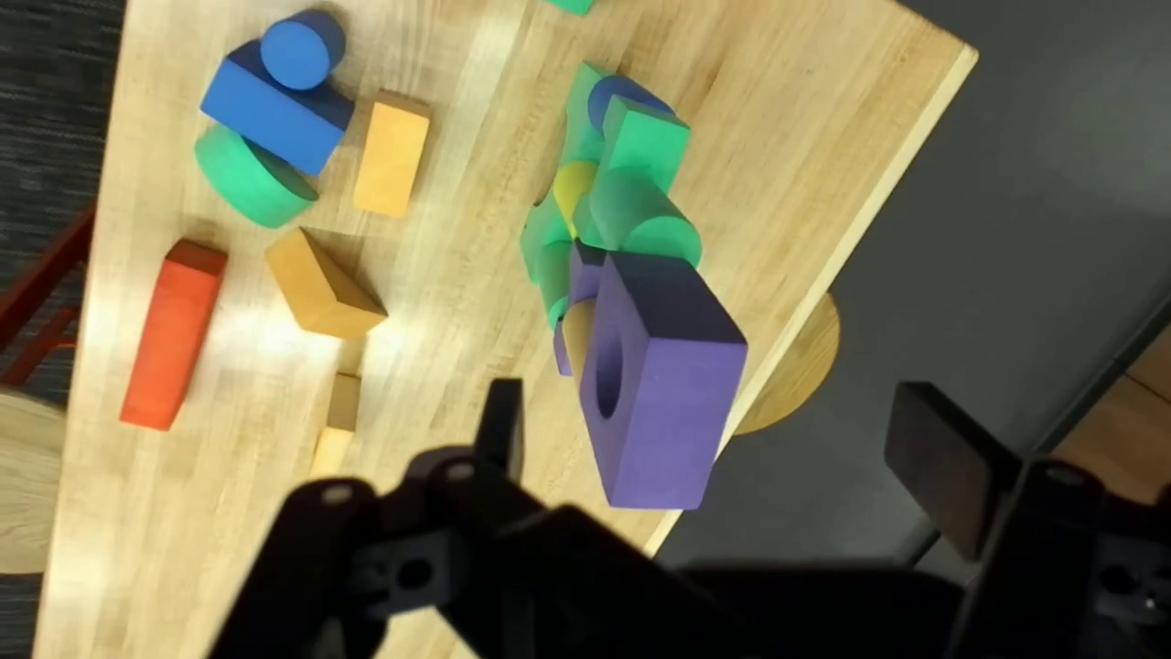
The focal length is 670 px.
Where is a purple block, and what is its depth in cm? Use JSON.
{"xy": [669, 346], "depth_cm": 22.3}
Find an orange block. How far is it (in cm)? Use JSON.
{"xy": [185, 286], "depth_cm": 48.7}
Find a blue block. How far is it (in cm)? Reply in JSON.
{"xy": [295, 122], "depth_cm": 41.2}
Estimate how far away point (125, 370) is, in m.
0.548
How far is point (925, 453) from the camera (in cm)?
14.4
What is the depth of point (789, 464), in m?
2.305
